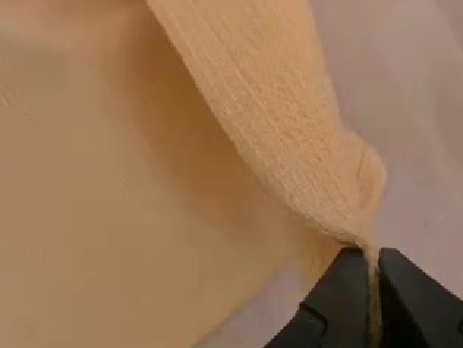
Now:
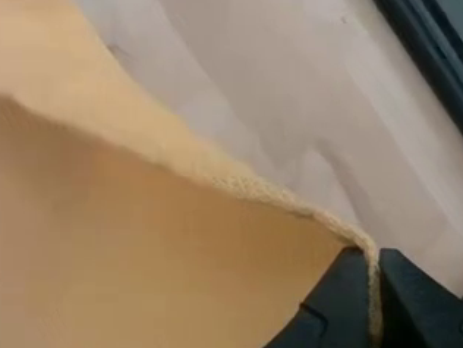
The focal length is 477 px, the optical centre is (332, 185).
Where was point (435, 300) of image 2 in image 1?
on the gripper
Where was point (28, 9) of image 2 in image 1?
out of view
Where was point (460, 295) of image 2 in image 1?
out of view
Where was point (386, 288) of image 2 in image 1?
on the gripper
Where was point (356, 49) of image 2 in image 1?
out of view
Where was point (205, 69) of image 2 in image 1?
out of view
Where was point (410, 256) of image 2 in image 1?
out of view
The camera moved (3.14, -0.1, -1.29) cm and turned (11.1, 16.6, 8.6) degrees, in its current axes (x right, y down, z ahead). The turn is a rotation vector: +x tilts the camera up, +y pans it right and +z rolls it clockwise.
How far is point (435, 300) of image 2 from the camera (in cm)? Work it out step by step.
Match in image 1: it moves with the camera, so can't triangulate
Depth by eye: about 7.8 cm
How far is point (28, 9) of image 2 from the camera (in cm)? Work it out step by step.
Match in image 1: out of view, so can't triangulate
Depth by eye: about 24.5 cm
